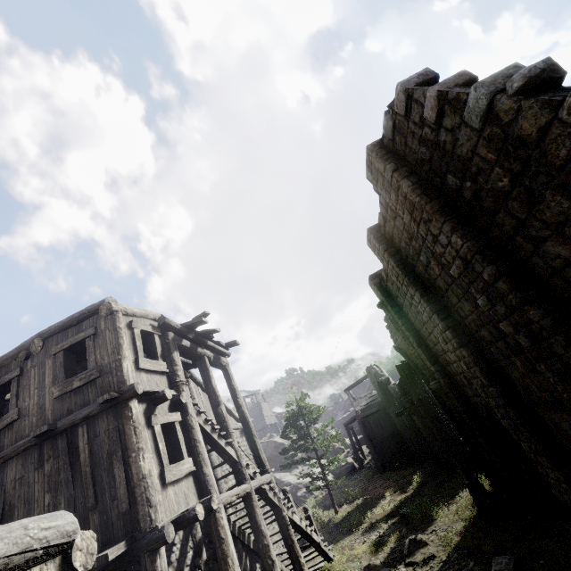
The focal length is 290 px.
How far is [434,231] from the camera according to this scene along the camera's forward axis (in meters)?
7.12

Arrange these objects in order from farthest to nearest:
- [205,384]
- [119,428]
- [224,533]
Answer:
1. [205,384]
2. [224,533]
3. [119,428]

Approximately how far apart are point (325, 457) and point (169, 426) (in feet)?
122

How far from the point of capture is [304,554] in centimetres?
1297

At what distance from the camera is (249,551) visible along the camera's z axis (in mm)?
11289

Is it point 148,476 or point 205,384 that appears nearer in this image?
point 148,476

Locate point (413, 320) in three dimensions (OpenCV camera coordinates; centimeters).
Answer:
(629, 173, 1403)

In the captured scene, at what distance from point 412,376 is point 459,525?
816 cm

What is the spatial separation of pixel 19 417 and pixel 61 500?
2580 millimetres

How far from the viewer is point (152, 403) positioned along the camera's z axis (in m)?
7.40

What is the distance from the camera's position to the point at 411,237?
940 centimetres

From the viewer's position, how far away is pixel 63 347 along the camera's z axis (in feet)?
25.0

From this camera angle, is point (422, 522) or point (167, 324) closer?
point (167, 324)

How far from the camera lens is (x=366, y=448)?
123 ft

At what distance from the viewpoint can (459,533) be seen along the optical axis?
11.4 meters

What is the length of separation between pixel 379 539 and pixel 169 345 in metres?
13.6

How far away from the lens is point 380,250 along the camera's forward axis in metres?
11.6

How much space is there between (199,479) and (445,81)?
1053 centimetres

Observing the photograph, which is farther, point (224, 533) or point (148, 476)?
point (224, 533)

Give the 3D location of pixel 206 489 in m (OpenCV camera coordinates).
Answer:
(-2.03, 5.23, 7.32)

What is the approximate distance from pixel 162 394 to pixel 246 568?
27.6 ft

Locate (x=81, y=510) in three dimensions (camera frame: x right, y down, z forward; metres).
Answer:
(-4.13, 4.57, 5.79)

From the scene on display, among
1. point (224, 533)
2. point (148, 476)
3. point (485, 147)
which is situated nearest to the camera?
point (485, 147)
